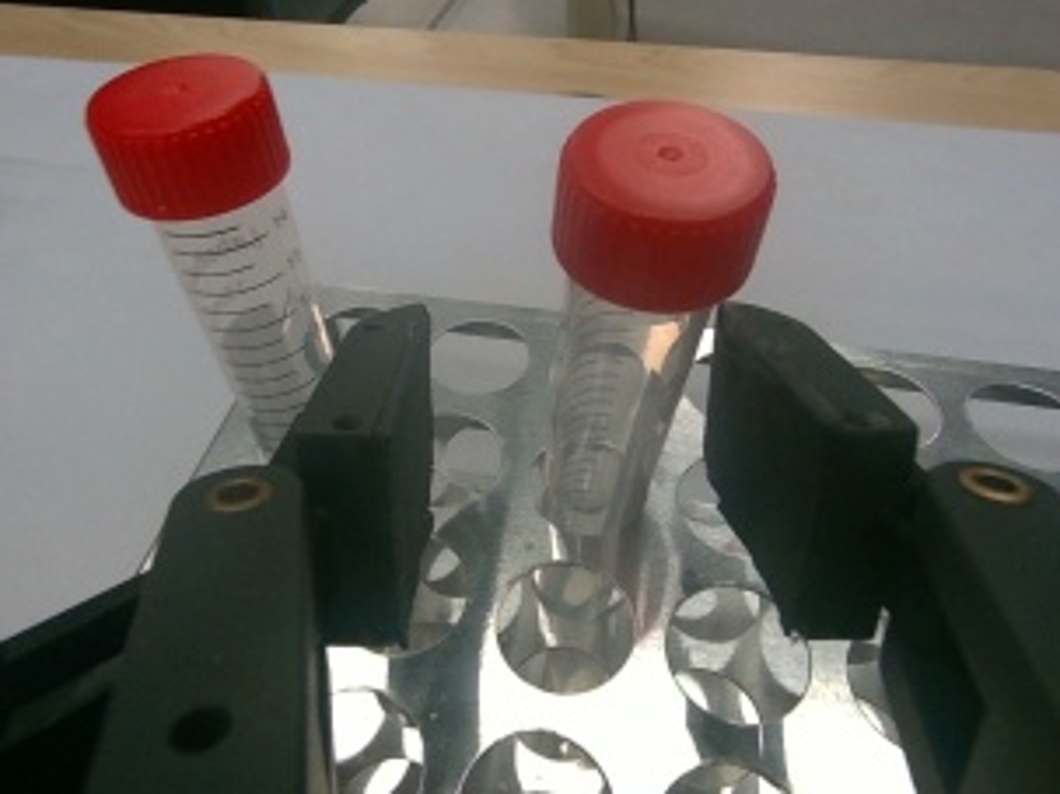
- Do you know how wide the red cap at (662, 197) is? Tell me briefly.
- Best guess: 19 millimeters.
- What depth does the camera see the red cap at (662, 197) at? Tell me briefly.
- Maybe 69 millimeters.
